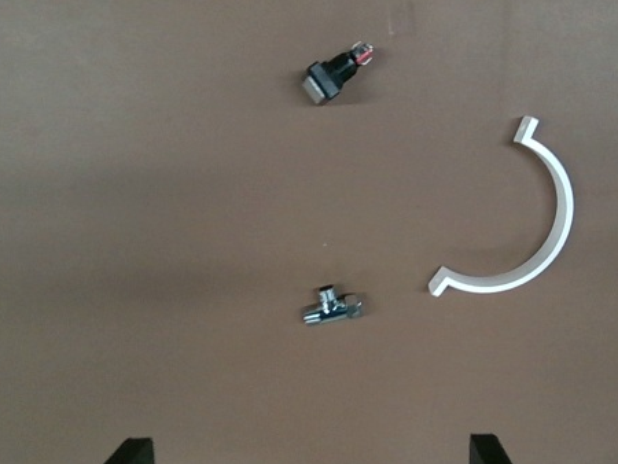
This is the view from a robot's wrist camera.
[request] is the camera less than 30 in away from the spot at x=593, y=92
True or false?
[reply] true
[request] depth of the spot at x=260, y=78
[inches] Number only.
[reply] 19.7
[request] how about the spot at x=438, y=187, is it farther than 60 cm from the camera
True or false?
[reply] false
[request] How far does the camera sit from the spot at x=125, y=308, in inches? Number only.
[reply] 22.4
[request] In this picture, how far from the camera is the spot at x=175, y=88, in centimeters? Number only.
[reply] 50.8
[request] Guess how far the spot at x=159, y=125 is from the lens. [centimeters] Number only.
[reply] 51.8
